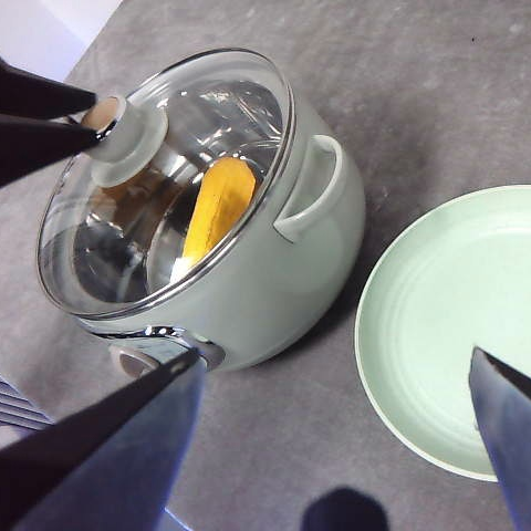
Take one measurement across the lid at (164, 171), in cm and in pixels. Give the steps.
Actual span ≈ 24.1 cm
Endpoints: (77, 314), (239, 50)
Span in pixels = √((239 − 77)² + (314 − 50)²) = 310 px
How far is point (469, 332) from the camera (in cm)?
34.9
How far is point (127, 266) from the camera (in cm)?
45.5
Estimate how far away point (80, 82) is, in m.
0.903
